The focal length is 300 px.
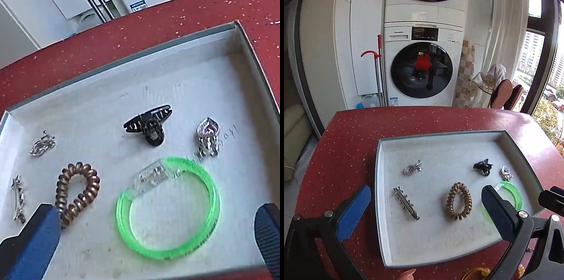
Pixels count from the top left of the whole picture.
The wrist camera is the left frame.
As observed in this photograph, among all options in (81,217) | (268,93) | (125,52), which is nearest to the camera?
(268,93)

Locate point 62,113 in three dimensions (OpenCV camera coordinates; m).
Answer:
(-0.091, -0.030, 0.340)

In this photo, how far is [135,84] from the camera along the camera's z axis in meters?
0.310

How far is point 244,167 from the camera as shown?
0.204 meters

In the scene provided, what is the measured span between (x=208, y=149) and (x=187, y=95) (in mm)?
70

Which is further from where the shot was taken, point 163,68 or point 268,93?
point 163,68

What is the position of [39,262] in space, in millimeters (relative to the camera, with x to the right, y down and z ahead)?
(-36, 43, 96)

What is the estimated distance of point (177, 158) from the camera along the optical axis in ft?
0.711

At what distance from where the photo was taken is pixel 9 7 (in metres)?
0.860

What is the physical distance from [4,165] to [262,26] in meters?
0.330

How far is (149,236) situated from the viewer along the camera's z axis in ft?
0.681

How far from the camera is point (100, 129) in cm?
29.5

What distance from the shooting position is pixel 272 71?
0.807 ft

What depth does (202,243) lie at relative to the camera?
0.183 meters

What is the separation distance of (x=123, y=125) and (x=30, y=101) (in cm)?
14.4

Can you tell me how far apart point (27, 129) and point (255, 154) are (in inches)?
10.72

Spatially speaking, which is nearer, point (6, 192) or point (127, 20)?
point (6, 192)

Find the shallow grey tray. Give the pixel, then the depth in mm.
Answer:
[249,138], 215 mm
